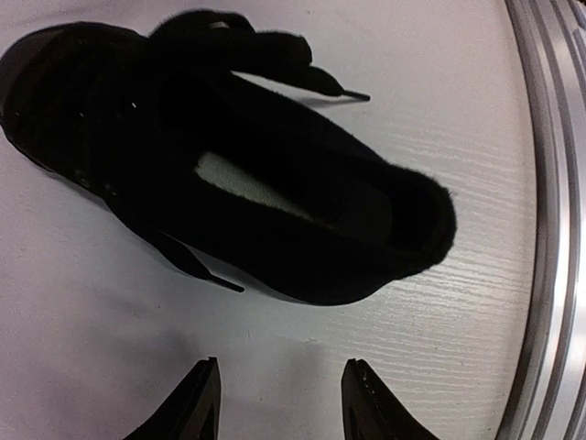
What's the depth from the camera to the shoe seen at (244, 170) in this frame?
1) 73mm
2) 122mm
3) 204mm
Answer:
2)
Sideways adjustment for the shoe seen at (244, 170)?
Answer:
Left: 16mm.
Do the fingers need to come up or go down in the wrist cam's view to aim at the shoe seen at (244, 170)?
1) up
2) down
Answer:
1)
